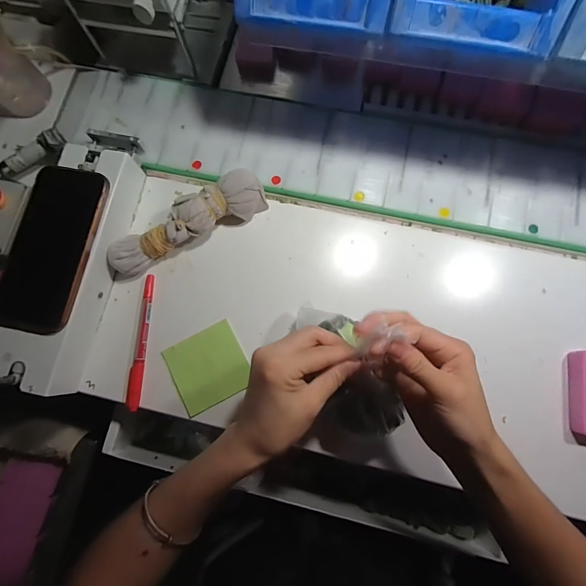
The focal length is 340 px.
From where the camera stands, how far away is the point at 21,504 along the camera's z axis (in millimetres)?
447

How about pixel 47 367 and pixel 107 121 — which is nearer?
pixel 47 367

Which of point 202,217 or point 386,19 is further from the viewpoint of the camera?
point 202,217

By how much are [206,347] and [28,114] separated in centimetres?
40.2

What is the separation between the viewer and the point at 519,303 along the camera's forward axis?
2.283 feet

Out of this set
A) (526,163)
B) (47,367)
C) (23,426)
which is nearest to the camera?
(47,367)

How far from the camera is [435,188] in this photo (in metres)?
0.38

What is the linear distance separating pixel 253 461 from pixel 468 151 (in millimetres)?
392

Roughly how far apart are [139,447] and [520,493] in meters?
0.40

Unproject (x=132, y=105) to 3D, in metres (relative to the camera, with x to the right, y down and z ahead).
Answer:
(-0.199, -0.232, 0.420)

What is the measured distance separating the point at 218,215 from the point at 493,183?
0.31 m

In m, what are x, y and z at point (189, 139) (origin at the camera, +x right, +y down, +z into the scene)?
(-0.124, -0.184, 0.405)

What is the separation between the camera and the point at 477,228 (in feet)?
1.22

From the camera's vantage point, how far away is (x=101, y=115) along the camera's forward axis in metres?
0.42

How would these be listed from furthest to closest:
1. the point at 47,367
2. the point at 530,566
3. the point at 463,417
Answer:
the point at 47,367
the point at 530,566
the point at 463,417

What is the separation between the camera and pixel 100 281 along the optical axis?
359 millimetres

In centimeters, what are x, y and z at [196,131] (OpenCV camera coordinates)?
(-11.6, -19.6, 40.9)

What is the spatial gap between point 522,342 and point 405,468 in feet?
1.70

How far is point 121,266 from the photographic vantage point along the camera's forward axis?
35.6 centimetres

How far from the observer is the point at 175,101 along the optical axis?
41.8 centimetres

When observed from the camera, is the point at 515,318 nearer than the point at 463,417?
No

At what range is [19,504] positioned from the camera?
447 millimetres

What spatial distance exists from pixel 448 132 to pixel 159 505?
0.47m
